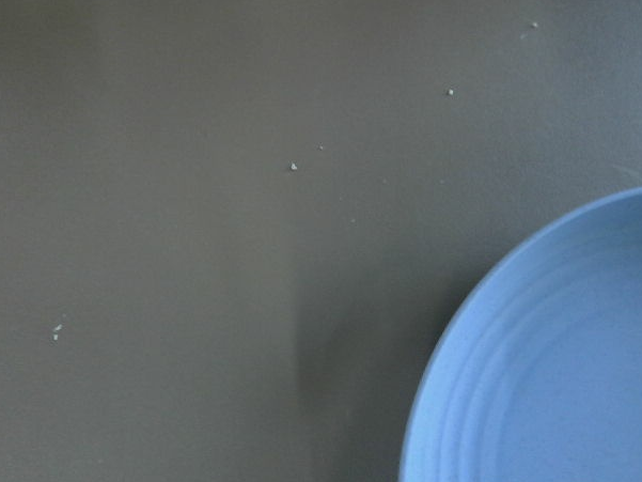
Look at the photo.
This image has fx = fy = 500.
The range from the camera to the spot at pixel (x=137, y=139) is 20 cm.
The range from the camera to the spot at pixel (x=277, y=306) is 20 cm.
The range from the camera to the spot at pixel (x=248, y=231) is 20 cm.
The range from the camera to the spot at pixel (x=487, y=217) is 21 cm.
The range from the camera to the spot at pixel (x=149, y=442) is 19 cm.
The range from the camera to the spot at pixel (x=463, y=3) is 22 cm.
